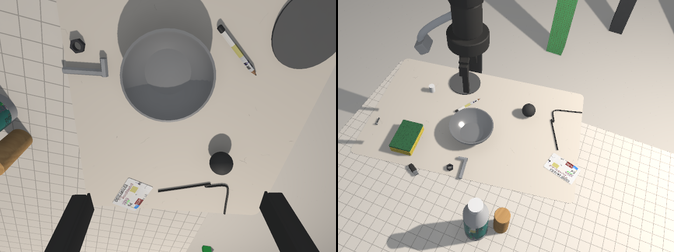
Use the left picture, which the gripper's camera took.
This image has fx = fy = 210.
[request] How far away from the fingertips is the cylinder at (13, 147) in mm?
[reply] That's about 315 millimetres.
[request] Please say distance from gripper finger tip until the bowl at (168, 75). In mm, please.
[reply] Roughly 215 millimetres.
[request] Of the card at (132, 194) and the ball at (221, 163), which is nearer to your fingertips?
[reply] Nearer: the ball
